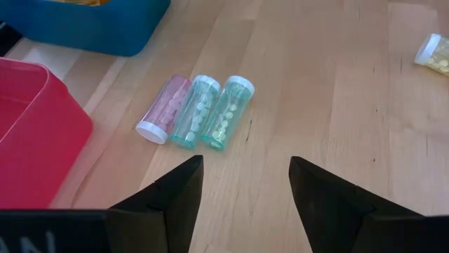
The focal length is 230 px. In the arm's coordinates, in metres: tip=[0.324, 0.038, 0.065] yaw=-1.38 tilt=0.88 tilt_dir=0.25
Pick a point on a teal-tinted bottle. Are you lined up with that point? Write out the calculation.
Teal-tinted bottle: pixel (237, 92)
Going straight down, the gripper lands at: (247, 204)
Gap right in the image ≈ -0.005 m
Gap up in the image ≈ 0.090 m
Image right, in the arm's axes = (cos(yaw), sin(yaw)) = (cos(-1.38), sin(-1.38)) = (0.190, -0.982)
Image up, in the arm's axes = (-sin(yaw), cos(yaw)) = (0.982, 0.190)
Move = gap right × image right + gap up × image up = -0.005 × (0.190, -0.982) + 0.090 × (0.982, 0.190) = (0.087, 0.022) m
Goal = tip + move = (0.324, 0.038) + (0.087, 0.022) = (0.411, 0.060) m
Length of the move = √(0.087² + 0.022²) = 0.090 m
Lined up (within 0.02 m)? 0.090 ≥ 0.02, so no
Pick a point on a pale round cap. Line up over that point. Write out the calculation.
Pale round cap: pixel (150, 131)
Going straight down, the gripper lands at: (247, 204)
Gap right in the image ≈ -0.077 m
Gap up in the image ≈ 0.054 m
Image right, in the arm's axes = (cos(yaw), sin(yaw)) = (cos(-1.38), sin(-1.38)) = (0.190, -0.982)
Image up, in the arm's axes = (-sin(yaw), cos(yaw)) = (0.982, 0.190)
Move = gap right × image right + gap up × image up = -0.077 × (0.190, -0.982) + 0.054 × (0.982, 0.190) = (0.038, 0.086) m
Goal = tip + move = (0.324, 0.038) + (0.038, 0.086) = (0.362, 0.124) m
Length of the move = √(0.038² + 0.086²) = 0.094 m
Lined up already (within 0.02 m)? 0.094 ≥ 0.02, so no
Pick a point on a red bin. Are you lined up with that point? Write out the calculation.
Red bin: pixel (45, 122)
Going straight down, the gripper lands at: (247, 204)
Gap right in the image ≈ -0.144 m
Gap up in the image ≈ 0.048 m
Image right, in the arm's axes = (cos(yaw), sin(yaw)) = (cos(-1.38), sin(-1.38)) = (0.190, -0.982)
Image up, in the arm's axes = (-sin(yaw), cos(yaw)) = (0.982, 0.190)
Move = gap right × image right + gap up × image up = -0.144 × (0.190, -0.982) + 0.048 × (0.982, 0.190) = (0.020, 0.151) m
Goal = tip + move = (0.324, 0.038) + (0.020, 0.151) = (0.344, 0.189) m
Length of the move = √(0.020² + 0.151²) = 0.152 m
Lined up (within 0.02 m)? 0.152 ≥ 0.02, so no
